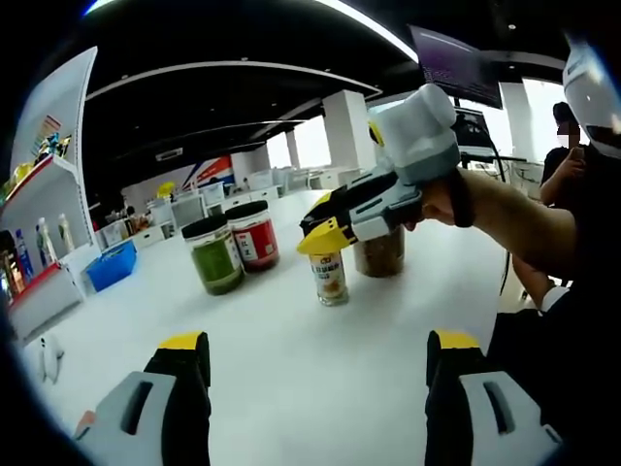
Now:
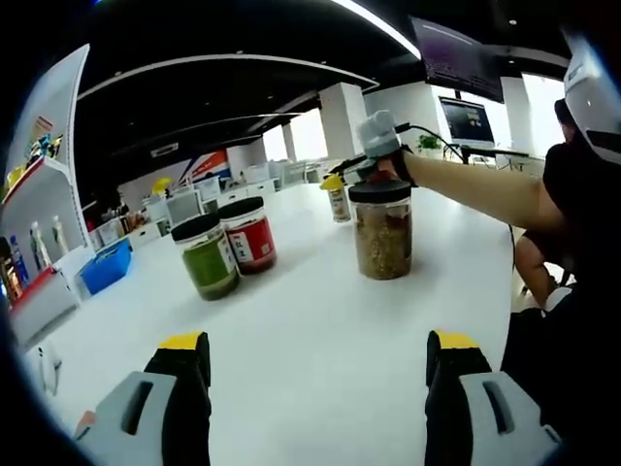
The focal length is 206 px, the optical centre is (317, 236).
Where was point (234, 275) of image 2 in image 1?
[239, 272]
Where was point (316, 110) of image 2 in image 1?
[320, 117]
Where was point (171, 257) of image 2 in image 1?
[176, 257]
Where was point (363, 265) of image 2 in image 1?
[359, 263]
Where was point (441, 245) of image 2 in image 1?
[435, 246]
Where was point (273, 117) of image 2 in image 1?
[276, 124]
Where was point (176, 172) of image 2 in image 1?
[180, 176]
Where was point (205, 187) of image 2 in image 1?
[209, 192]
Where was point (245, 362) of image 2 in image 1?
[248, 349]
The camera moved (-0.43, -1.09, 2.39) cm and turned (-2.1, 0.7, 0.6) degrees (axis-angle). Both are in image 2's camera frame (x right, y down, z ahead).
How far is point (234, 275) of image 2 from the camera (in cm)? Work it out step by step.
Same point in image 1: (239, 272)
Lens distortion: too large to triangulate
Depth ~ 31.2 cm
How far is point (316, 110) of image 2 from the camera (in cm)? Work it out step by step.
Same point in image 1: (320, 117)
Lens distortion: too large to triangulate
Depth ~ 475.8 cm
